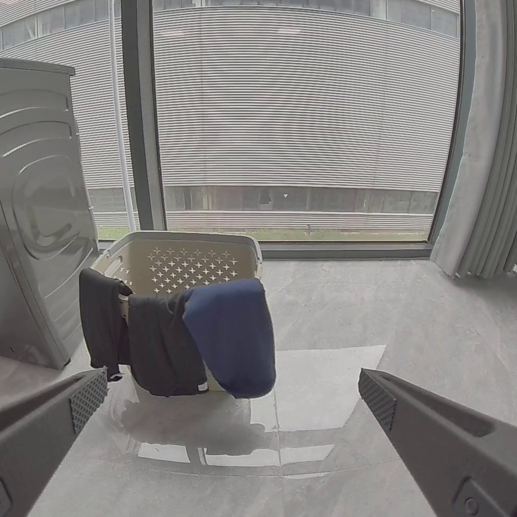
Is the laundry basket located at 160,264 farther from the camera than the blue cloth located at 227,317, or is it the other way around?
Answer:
The laundry basket
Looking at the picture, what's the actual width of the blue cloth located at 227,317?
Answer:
15.0 centimetres
